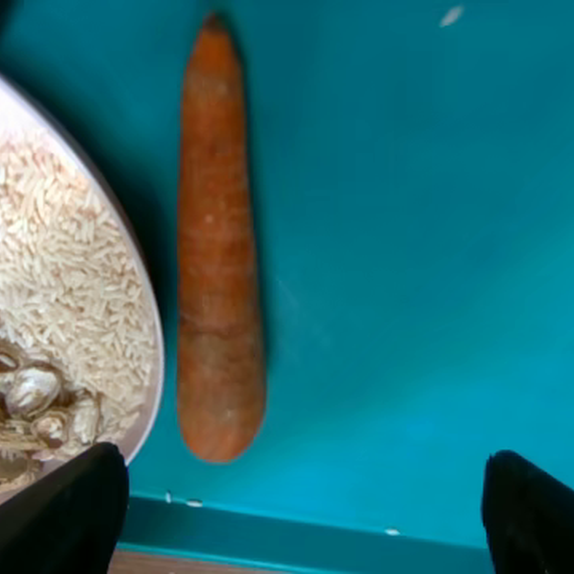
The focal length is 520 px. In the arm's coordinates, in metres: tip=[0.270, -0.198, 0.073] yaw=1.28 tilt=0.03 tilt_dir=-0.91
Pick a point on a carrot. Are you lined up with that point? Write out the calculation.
Carrot: pixel (220, 364)
Where the gripper would land: (309, 283)
Gap right in the picture ≈ -0.025 m
Gap up in the picture ≈ -0.016 m
Picture right, in the arm's axes = (cos(yaw), sin(yaw)) = (cos(1.28), sin(1.28)) = (0.287, 0.958)
Picture up, in the arm's axes = (-sin(yaw), cos(yaw)) = (-0.958, 0.287)
Move = gap right × picture right + gap up × picture up = -0.025 × (0.287, 0.958) + (-0.016) × (-0.958, 0.287) = (0.008, -0.029) m
Goal = tip + move = (0.270, -0.198) + (0.008, -0.029) = (0.278, -0.227) m
Length of the move = √(0.008² + (-0.029)²) = 0.030 m
Lined up (within 0.02 m)? 0.030 ≥ 0.02, so no
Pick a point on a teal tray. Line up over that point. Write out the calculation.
Teal tray: pixel (533, 177)
Where the gripper would land: (309, 283)
Gap right in the picture ≈ 0.062 m
Gap up in the picture ≈ 0.035 m
Picture right, in the arm's axes = (cos(yaw), sin(yaw)) = (cos(1.28), sin(1.28)) = (0.287, 0.958)
Picture up, in the arm's axes = (-sin(yaw), cos(yaw)) = (-0.958, 0.287)
Move = gap right × picture right + gap up × picture up = 0.062 × (0.287, 0.958) + 0.035 × (-0.958, 0.287) = (-0.016, 0.069) m
Goal = tip + move = (0.270, -0.198) + (-0.016, 0.069) = (0.254, -0.129) m
Length of the move = √((-0.016)² + 0.069²) = 0.071 m
Lined up before the move (within 0.02 m)? 0.071 ≥ 0.02, so no
